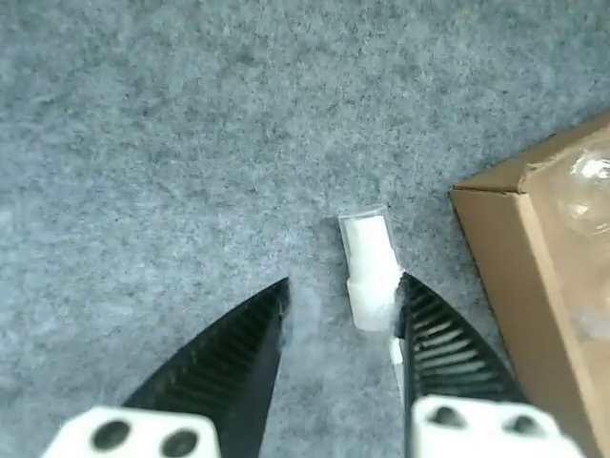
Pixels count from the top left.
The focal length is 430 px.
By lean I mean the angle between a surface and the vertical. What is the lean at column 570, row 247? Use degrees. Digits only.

89

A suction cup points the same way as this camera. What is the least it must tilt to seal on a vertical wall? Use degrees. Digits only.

76

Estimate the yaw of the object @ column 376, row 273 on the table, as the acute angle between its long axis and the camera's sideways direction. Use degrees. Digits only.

87

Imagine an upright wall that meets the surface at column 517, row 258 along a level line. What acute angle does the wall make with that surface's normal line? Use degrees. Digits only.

88

